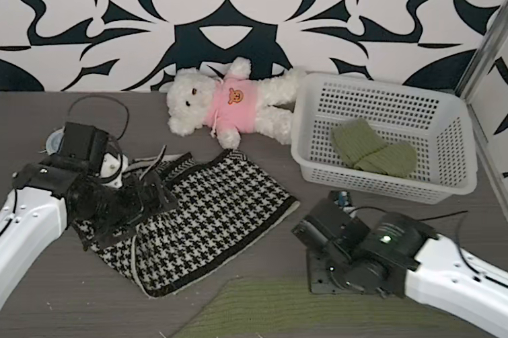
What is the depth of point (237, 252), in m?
0.954
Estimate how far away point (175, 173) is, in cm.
104.1
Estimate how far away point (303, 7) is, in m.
1.090
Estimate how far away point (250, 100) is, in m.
1.100
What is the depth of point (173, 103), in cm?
111.7
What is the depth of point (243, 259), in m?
0.959
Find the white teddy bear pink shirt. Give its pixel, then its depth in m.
(233, 104), 1.094 m
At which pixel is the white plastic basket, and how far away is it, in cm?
(324, 105), 115.8 cm
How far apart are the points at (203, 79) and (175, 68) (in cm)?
11.4
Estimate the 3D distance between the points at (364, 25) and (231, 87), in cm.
32.8
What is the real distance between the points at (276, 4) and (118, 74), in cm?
40.3
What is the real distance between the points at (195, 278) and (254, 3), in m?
0.579
